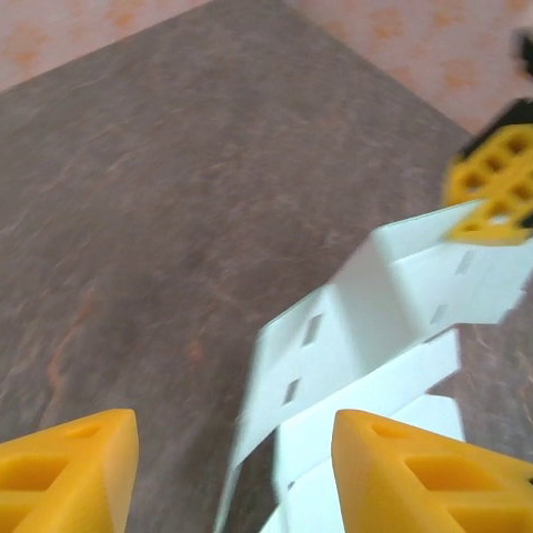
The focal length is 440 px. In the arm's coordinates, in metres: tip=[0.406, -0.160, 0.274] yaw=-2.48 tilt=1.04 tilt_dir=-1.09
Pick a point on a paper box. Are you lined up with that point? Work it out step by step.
Paper box: pixel (379, 301)
Spot straight below the gripper: (132, 508)
Error right in the image ≈ 0.070 m
Error up in the image ≈ 0.059 m
Image right, in the arm's axes = (cos(yaw), sin(yaw)) = (cos(-2.48), sin(-2.48)) = (-0.789, -0.614)
Image up, in the arm's axes = (-sin(yaw), cos(yaw)) = (0.614, -0.789)
Move = error right · image right + error up · image up = 0.070 · (-0.789, -0.614) + 0.059 · (0.614, -0.789) = (-0.019, -0.090) m
Goal = tip + move = (0.406, -0.160) + (-0.019, -0.090) = (0.387, -0.250) m
Distance to move = √((-0.019)² + (-0.090)²) = 0.092 m
Lined up (within 0.02 m)? 0.092 ≥ 0.02, so no
